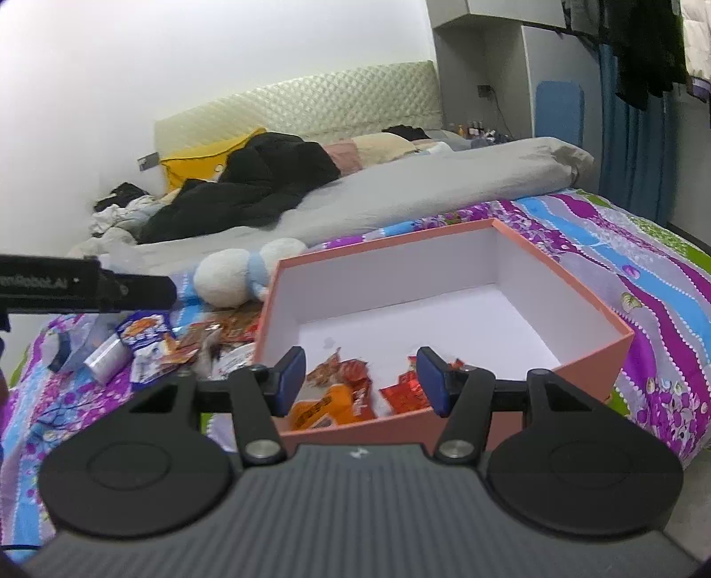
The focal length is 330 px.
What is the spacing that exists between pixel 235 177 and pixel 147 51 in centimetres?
158.7

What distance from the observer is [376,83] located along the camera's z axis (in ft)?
5.80

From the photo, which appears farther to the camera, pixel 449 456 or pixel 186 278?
pixel 186 278

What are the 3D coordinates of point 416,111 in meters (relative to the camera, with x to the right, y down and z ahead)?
(0.347, -1.028, 1.881)

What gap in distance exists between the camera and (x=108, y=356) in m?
0.45

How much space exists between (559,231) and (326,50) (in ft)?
5.91

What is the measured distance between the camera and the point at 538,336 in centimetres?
39.6

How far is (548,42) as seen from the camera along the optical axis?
138.2cm

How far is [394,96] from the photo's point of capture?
1.82 m

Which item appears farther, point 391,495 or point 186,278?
point 186,278

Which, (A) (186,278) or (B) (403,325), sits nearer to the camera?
(B) (403,325)

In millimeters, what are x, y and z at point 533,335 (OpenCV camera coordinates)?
(235, 83, 401)

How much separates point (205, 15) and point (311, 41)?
29.10 inches

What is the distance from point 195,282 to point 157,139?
1.73m

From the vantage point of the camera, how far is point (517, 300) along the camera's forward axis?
1.476 feet

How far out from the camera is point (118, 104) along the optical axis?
5.039 ft

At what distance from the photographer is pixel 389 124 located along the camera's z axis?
188.5 centimetres

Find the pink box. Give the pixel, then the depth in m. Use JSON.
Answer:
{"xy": [444, 266], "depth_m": 0.501}
